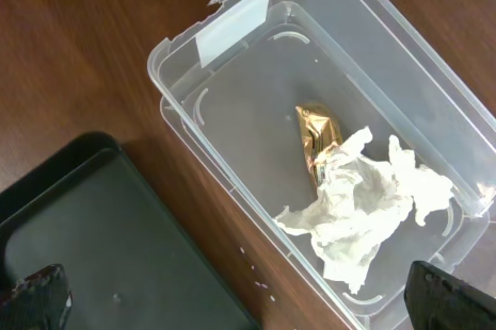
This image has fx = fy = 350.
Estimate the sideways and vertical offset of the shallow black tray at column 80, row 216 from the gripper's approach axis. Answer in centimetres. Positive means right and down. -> -15.6, 12.6
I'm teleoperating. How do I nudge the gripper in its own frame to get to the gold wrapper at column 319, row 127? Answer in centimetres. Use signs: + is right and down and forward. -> 7.5, 4.6, 24.2
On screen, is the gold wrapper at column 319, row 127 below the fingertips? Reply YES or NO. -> NO.
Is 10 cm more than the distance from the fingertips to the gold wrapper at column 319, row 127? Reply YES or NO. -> NO.
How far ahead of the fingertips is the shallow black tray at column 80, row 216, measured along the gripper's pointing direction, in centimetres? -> 20.6
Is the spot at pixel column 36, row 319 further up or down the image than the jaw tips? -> Down.
